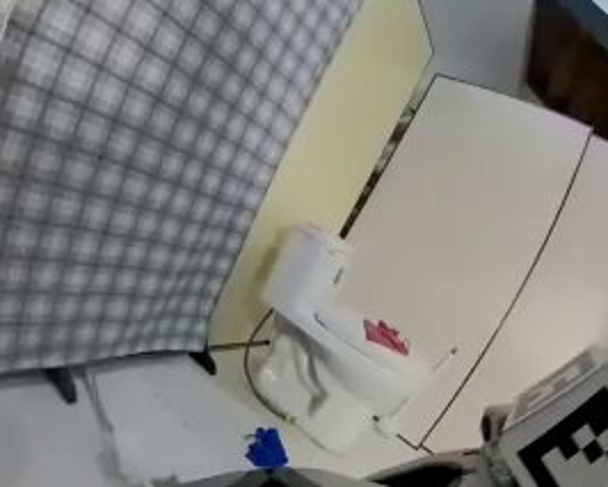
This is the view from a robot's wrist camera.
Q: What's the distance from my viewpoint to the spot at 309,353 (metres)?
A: 1.209
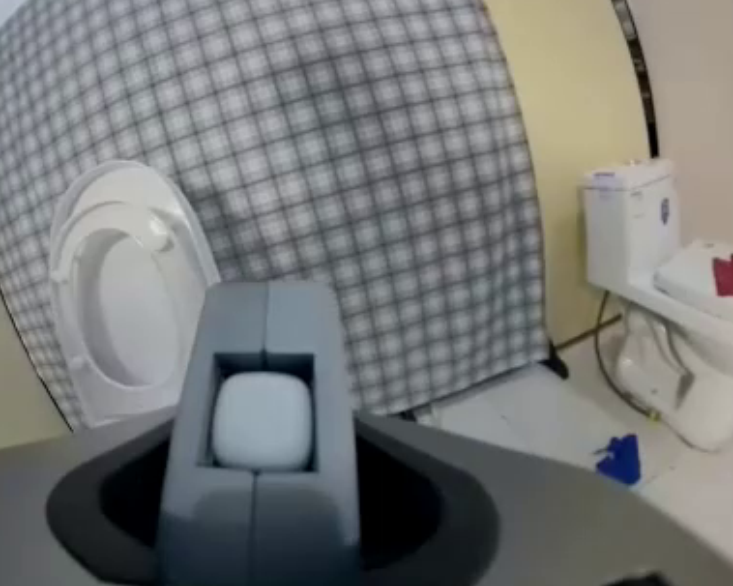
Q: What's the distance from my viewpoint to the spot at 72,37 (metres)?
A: 0.348
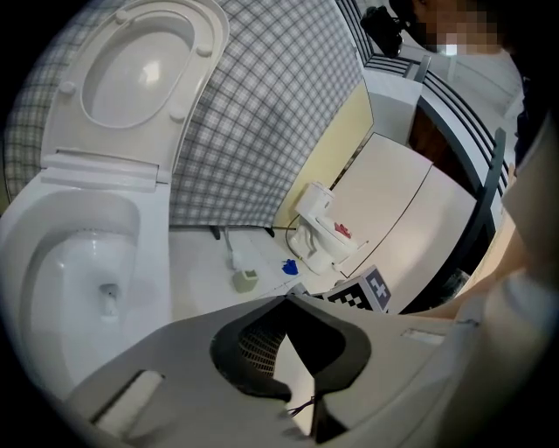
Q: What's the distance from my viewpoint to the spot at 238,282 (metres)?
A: 0.611
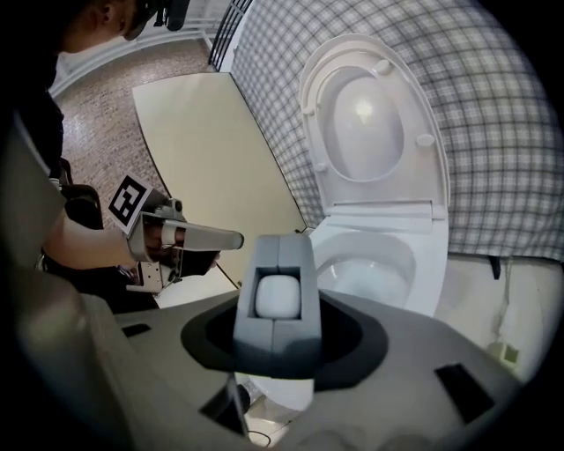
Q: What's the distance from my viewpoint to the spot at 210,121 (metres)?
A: 0.789
